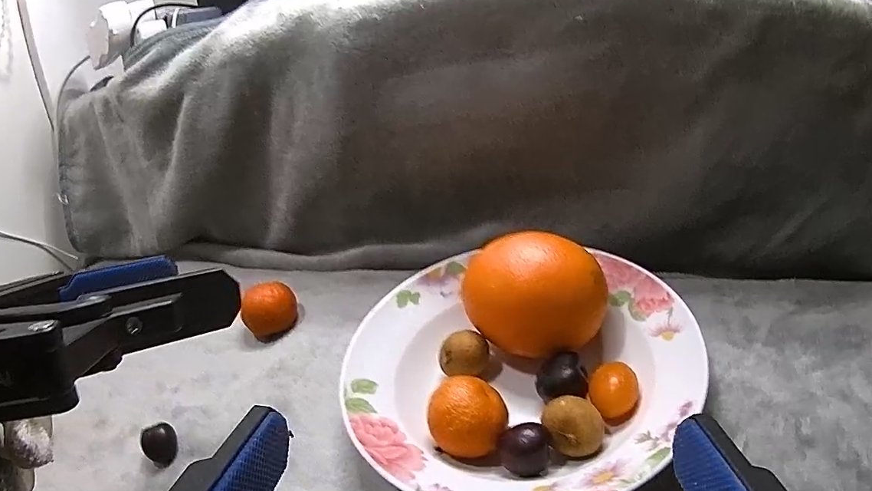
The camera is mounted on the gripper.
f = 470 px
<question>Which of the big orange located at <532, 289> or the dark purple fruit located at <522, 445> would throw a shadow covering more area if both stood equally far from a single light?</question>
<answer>the big orange</answer>
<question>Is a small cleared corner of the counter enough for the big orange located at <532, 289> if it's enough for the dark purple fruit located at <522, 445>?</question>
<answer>no</answer>
